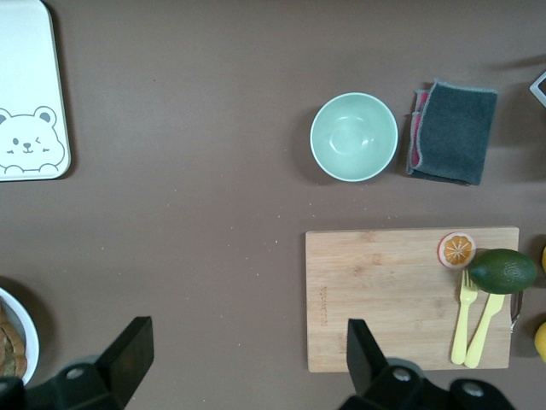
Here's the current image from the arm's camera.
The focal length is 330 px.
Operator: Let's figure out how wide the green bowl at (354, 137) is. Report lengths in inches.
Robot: 4.7 inches
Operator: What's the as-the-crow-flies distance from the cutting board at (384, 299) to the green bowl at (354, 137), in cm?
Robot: 26.0 centimeters
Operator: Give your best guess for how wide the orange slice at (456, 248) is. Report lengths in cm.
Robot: 5.9 centimeters
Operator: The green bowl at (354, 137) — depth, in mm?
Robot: 490 millimeters
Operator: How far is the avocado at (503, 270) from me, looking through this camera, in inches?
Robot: 17.9 inches
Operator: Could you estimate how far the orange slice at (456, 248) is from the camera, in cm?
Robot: 50.6 centimeters
